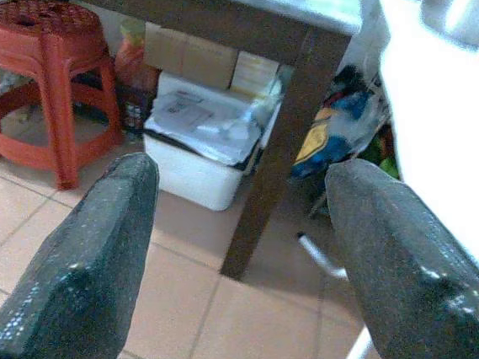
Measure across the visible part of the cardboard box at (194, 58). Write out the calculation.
Physical size ≈ 29.9 cm
Endpoints: (144, 42), (233, 71)
Apparent size = sqrt((233 - 144)^2 + (71 - 42)^2) = 94 px
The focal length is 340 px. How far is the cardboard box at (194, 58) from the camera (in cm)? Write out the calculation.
Depth = focal length * physical size / apparent size = 340 * 29.9 / 94 = 108.1 cm
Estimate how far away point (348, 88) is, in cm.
117.0
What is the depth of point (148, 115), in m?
1.260
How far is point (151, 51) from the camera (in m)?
1.113
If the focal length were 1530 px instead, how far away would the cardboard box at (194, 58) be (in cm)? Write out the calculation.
Depth = focal length * physical size / apparent size = 1530 * 29.9 / 94 = 486.7 cm
